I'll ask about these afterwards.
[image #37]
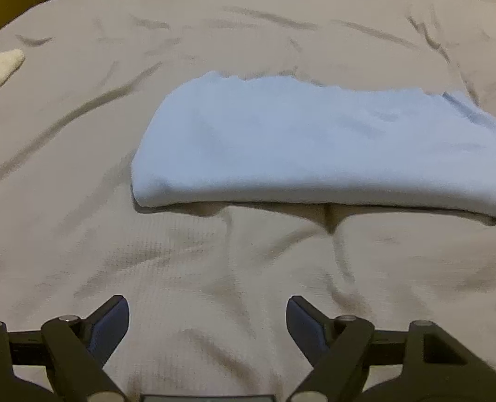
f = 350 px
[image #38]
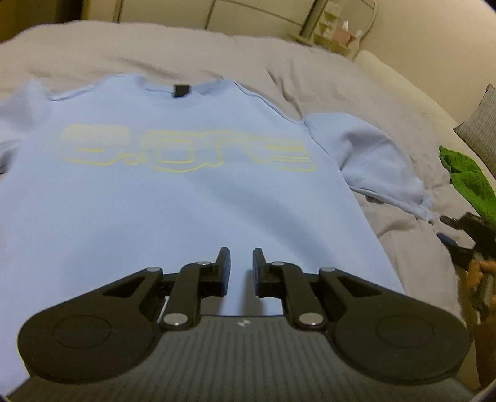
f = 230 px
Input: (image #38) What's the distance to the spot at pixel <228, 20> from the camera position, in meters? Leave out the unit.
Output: 1.532
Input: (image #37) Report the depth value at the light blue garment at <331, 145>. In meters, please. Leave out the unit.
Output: 0.293
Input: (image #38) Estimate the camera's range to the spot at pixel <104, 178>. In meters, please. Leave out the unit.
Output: 0.206
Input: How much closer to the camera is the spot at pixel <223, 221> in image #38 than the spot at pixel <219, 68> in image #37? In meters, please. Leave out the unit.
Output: 0.253
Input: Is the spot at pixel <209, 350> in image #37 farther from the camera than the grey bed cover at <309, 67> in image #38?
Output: no
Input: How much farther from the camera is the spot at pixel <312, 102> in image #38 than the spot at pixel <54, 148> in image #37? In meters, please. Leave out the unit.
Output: 0.185
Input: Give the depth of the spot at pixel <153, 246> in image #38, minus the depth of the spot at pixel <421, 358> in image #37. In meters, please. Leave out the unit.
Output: 0.110
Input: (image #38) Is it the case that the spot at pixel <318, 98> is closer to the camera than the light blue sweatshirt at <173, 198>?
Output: no
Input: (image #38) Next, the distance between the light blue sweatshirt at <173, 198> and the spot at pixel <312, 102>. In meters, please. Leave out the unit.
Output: 0.434
